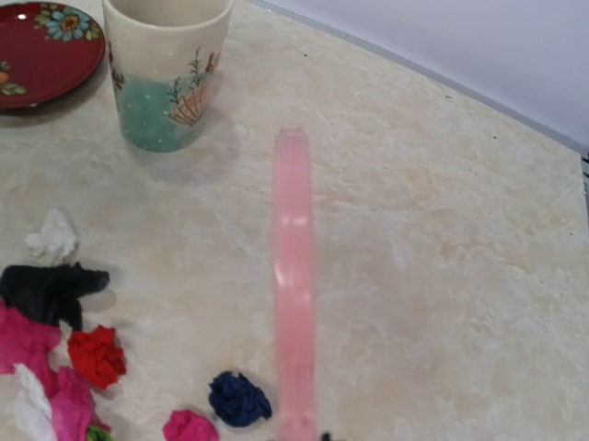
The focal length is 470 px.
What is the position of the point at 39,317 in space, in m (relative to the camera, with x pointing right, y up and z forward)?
(-0.166, -0.064, 0.286)

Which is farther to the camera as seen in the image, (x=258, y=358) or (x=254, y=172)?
(x=254, y=172)

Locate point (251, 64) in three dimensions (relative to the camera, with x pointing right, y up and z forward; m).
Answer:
(-0.040, 0.165, 0.480)

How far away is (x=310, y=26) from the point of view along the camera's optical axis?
1.824 ft

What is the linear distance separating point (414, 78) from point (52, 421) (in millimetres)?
503

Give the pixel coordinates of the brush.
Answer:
[294, 277]

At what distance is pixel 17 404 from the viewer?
0.769ft

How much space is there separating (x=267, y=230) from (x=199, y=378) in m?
0.131

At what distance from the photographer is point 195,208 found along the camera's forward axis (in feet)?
1.229

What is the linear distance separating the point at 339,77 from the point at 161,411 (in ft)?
1.251

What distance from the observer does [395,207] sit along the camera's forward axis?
426 millimetres

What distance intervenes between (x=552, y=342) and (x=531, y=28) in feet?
1.157

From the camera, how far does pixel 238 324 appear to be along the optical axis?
1.093ft

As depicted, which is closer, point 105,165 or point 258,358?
point 258,358

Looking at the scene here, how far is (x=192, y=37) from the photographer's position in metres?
0.289

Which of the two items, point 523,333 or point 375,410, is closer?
point 375,410

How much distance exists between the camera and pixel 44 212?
33.9 centimetres

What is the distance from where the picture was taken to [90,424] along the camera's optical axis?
255mm
